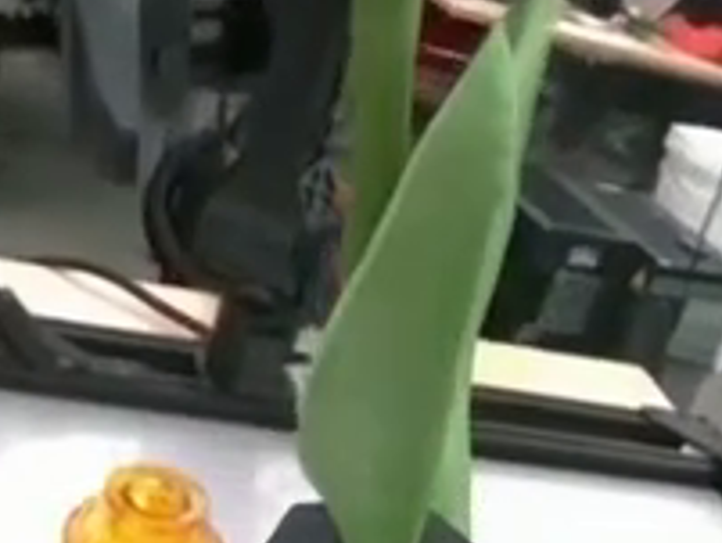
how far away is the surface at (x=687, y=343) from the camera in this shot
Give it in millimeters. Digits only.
2590
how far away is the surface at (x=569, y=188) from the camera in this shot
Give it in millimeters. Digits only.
2686
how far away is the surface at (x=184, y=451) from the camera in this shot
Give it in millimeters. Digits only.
695
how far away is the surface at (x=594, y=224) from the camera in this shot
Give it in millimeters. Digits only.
2469
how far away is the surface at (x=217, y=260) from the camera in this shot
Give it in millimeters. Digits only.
702
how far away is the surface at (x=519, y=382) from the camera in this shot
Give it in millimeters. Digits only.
896
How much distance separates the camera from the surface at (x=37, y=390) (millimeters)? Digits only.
700
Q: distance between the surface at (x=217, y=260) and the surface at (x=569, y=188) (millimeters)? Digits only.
2066
